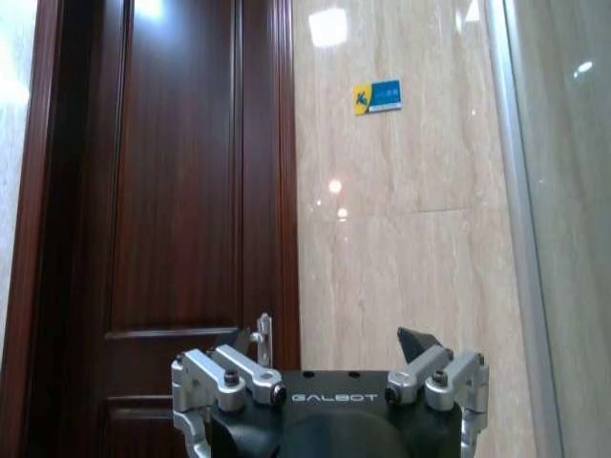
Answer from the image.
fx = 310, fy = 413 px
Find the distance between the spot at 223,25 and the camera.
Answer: Roughly 101.7 centimeters.
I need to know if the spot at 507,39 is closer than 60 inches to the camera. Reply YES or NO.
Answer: YES
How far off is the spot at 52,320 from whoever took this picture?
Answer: It's roughly 89.3 centimeters from the lens.
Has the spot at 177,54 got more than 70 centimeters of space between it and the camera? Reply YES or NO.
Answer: YES
